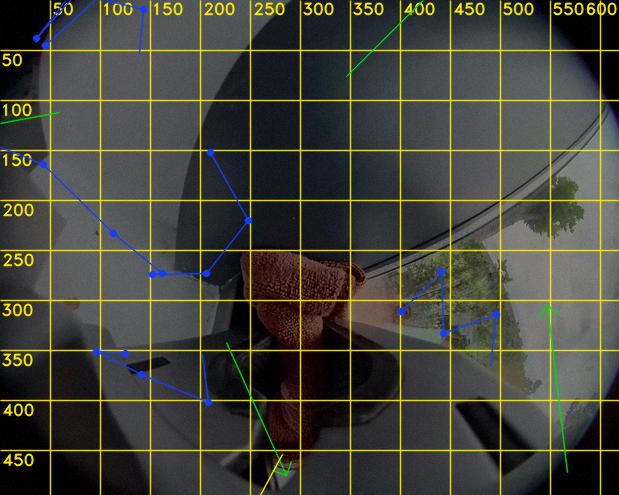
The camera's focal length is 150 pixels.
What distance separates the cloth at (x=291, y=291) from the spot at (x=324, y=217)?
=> 4.5cm
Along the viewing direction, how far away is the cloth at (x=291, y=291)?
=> 8.0cm
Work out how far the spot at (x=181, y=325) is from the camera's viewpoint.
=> 9.0cm
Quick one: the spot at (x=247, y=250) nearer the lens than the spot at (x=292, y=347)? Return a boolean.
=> False
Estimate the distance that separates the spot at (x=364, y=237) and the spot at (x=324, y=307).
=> 5.0cm
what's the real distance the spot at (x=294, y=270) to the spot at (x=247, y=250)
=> 3.7cm
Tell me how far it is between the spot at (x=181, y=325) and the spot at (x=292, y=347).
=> 9.9cm
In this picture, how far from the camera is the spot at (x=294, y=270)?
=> 8.5cm
